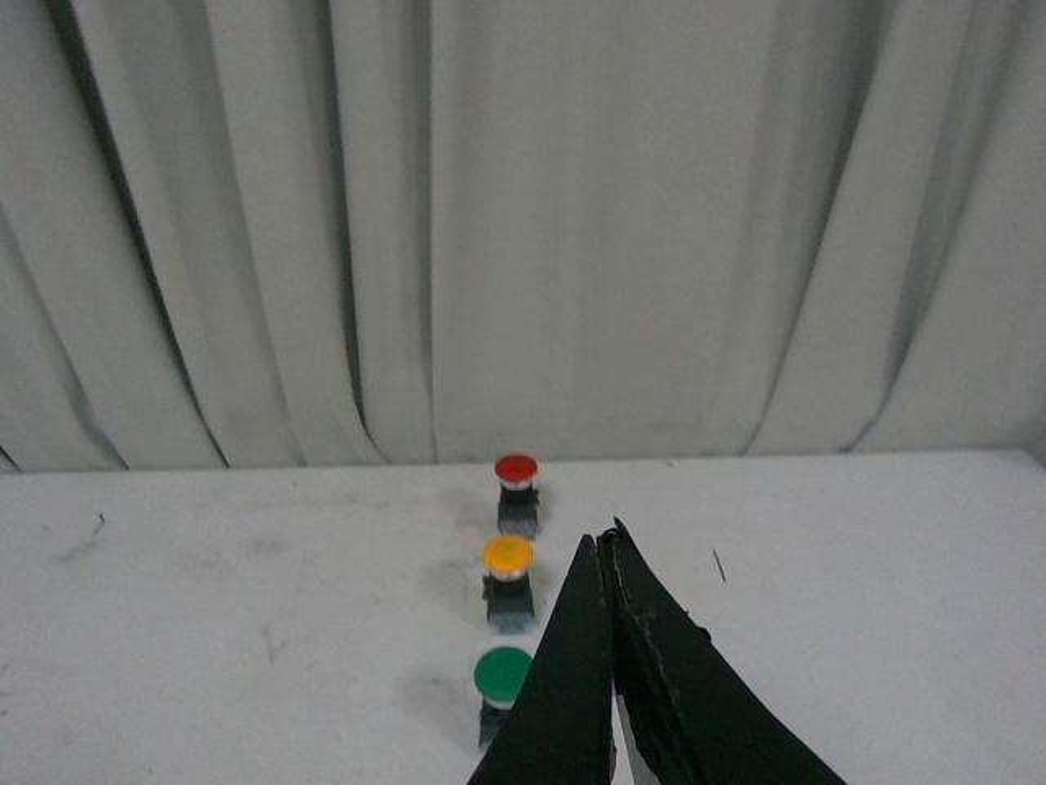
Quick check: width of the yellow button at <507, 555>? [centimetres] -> Best guess: 3.5 centimetres.
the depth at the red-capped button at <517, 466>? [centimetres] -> Depth: 57.2 centimetres.
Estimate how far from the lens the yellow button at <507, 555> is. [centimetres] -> 47.5 centimetres or so.
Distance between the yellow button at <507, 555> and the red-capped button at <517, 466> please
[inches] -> I'd say 4.4 inches.
